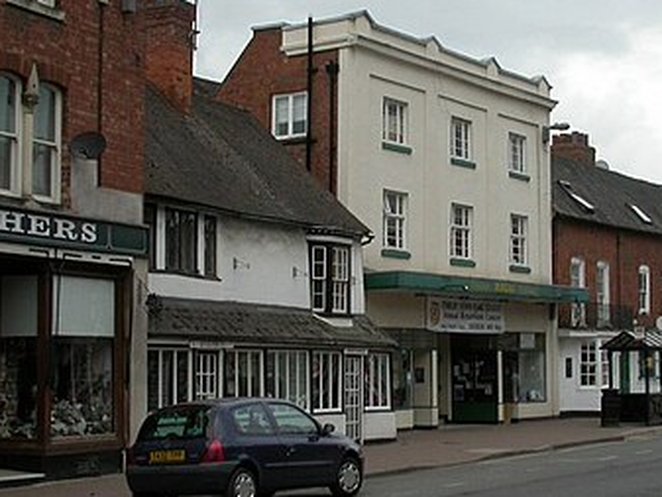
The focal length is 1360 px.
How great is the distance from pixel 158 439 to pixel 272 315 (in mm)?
11174

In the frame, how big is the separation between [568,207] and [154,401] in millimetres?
23557

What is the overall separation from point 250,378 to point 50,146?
771cm

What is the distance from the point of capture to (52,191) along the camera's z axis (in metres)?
23.2

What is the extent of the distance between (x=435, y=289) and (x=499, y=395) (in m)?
6.55

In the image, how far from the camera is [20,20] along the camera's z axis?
2265 cm

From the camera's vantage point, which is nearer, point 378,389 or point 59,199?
point 59,199

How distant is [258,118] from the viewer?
1499 inches

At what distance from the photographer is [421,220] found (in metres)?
37.9

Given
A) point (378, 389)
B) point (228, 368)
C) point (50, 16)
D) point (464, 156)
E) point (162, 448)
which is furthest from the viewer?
point (464, 156)

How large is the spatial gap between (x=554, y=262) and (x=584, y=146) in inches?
431

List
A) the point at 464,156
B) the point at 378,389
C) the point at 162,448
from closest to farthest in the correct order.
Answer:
the point at 162,448 → the point at 378,389 → the point at 464,156

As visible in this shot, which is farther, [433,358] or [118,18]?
[433,358]

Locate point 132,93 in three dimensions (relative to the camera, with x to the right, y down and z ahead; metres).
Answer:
(-3.65, -2.86, 25.10)

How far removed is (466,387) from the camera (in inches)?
1649

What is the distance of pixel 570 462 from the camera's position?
1074 inches

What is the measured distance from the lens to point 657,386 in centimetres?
4169

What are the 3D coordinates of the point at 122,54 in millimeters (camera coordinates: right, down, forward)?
(-3790, -3545, 24870)

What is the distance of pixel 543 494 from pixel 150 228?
9644 mm

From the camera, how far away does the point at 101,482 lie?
75.3ft

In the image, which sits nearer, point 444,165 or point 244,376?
point 244,376

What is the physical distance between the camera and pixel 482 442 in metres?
33.2

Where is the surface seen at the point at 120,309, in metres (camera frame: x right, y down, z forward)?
(-3.74, 1.08, 24.38)
